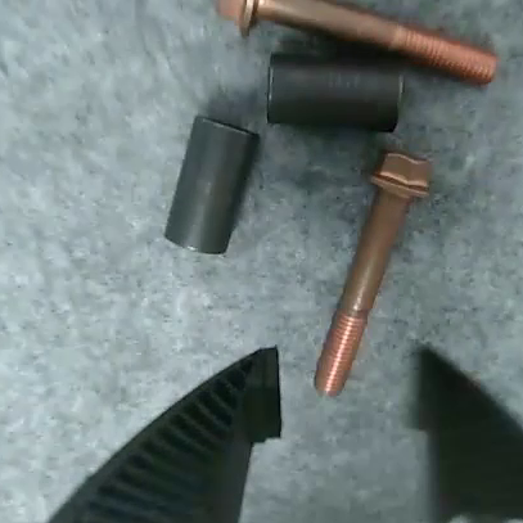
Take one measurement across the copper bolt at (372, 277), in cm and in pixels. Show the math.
Real span ≈ 7.3 cm
Endpoints: (339, 391), (408, 156)
Span in pixels = sqrt((408 - 339)^2 + (391 - 156)^2) = 245 px
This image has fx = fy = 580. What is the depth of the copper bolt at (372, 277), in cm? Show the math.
Depth = focal length * real span / span in pixels = 580 * 7.3 / 245 = 17.3 cm
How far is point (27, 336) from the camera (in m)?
0.175
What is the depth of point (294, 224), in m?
0.170
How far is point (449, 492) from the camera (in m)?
0.085
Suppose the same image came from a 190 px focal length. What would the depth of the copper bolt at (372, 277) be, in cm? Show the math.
Depth = focal length * real span / span in pixels = 190 * 7.3 / 245 = 5.7 cm
